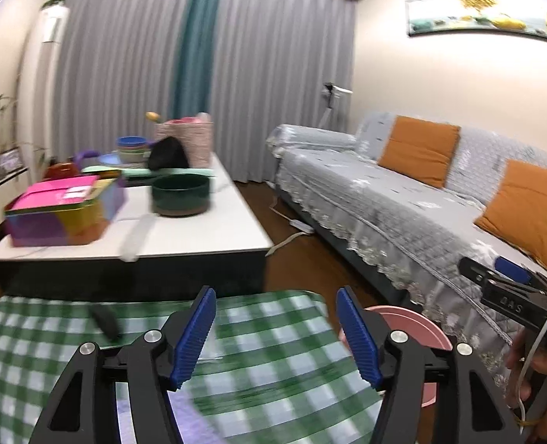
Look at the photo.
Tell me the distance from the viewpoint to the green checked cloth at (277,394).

0.24 m

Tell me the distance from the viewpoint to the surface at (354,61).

2.02 m

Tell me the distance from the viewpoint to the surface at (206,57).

1.68 m

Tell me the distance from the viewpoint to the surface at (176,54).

1.58 m

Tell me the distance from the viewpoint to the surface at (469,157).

0.97 m

